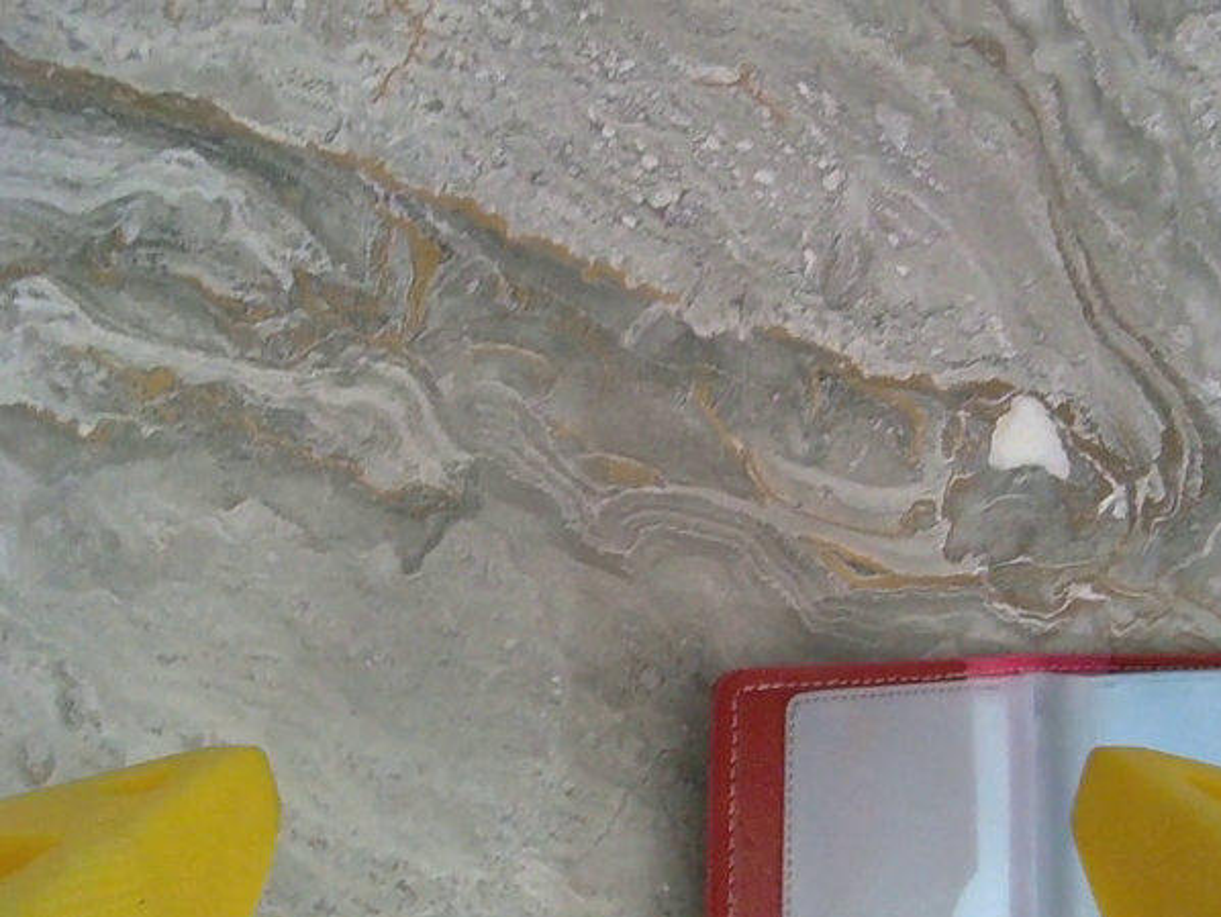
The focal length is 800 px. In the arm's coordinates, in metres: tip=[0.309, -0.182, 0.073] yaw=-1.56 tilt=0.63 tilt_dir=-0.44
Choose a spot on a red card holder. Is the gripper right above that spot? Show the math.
Red card holder: pixel (756, 703)
Going straight down, the gripper lands at: (581, 715)
Gap right in the picture ≈ 0.028 m
Gap up in the picture ≈ 0.003 m
Picture right, in the arm's axes = (cos(yaw), sin(yaw)) = (cos(-1.56), sin(-1.56)) = (0.011, -1.000)
Picture up, in the arm's axes = (-sin(yaw), cos(yaw)) = (1.000, 0.011)
Move = gap right × picture right + gap up × picture up = 0.028 × (0.011, -1.000) + 0.003 × (1.000, 0.011) = (0.003, -0.028) m
Target = tip + move = (0.309, -0.182) + (0.003, -0.028) = (0.312, -0.210) m
Distance to move = √(0.003² + (-0.028)²) = 0.028 m
Lined up (within 0.02 m)? 0.028 ≥ 0.02, so no
